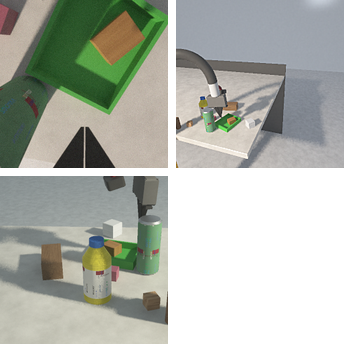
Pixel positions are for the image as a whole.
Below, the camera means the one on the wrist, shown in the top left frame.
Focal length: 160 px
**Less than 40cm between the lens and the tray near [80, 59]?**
yes

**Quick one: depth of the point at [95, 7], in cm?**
approximately 17.6cm

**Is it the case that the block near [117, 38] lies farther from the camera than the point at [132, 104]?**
no

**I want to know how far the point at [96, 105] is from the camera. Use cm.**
approximately 18.5cm

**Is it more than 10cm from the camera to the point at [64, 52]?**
yes

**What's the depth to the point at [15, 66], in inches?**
approximately 7.5in

